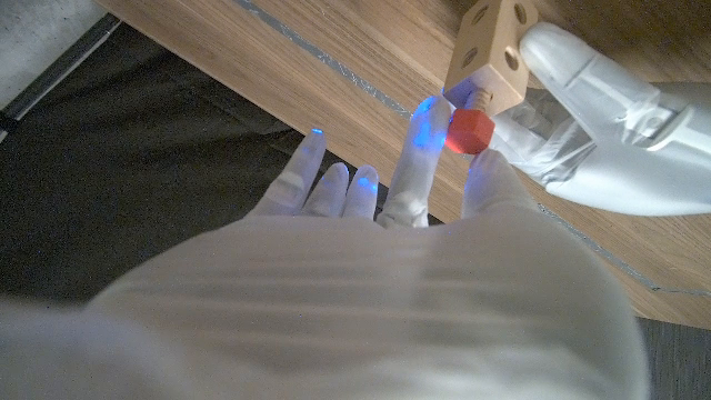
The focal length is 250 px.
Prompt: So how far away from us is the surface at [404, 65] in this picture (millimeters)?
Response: Roughly 305 mm.

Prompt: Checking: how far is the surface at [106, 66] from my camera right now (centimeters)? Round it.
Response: Depth: 49 cm.

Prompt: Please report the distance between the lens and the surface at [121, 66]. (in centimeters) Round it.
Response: Maybe 50 cm.

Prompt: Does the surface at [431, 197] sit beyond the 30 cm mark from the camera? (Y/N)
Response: Y

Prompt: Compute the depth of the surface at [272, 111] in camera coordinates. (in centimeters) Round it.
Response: Approximately 55 cm.

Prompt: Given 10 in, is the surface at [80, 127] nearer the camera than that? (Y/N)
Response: N

